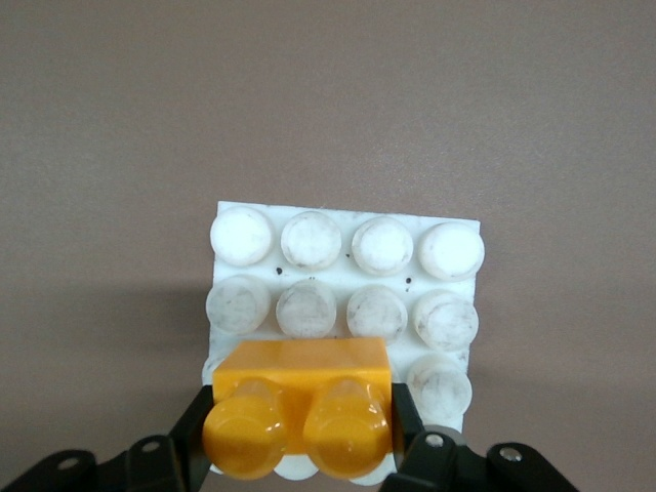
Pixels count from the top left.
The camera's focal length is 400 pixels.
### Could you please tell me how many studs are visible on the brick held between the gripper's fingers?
Two studs

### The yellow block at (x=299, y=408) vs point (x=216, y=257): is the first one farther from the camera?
No.

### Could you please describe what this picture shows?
A black gripper holds a yellow-orange toy brick over a larger white studded brick on a plain brownish-grey surface.

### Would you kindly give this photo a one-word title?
Bricks

